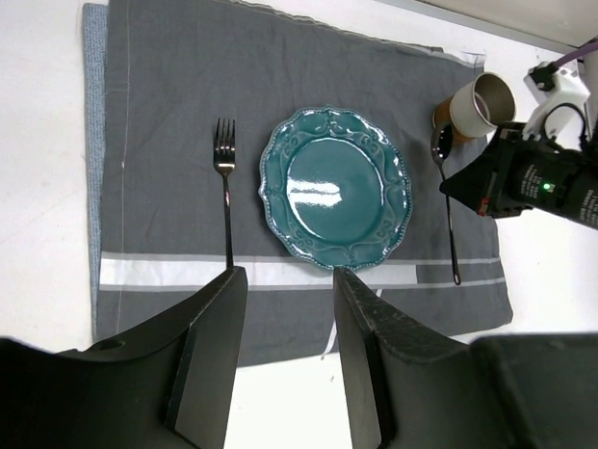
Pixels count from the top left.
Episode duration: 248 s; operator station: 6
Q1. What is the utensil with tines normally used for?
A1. Picking up and eating food

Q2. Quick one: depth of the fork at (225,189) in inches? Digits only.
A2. 16.3

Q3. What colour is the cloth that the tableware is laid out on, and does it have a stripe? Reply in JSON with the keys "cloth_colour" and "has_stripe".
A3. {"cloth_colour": "dark grey", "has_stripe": true}

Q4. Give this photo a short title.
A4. Robot setting a table

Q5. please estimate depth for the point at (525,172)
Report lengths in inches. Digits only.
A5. 14.4

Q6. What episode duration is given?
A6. The episode duration is given as 248 s.

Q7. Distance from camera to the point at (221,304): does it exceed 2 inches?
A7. yes

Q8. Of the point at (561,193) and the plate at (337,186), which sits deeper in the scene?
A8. plate at (337,186)

